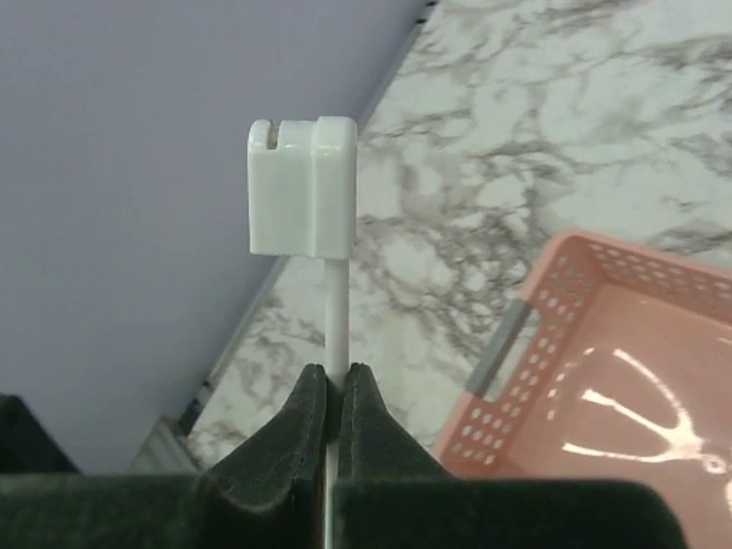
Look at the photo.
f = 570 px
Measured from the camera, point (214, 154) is 73.3 cm away.
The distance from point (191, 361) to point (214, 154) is 29.6 cm.
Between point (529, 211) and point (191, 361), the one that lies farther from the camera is point (191, 361).
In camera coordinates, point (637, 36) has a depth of 55.5 cm.
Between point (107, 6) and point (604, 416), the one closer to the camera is point (604, 416).
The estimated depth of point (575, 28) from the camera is 61.2 cm.
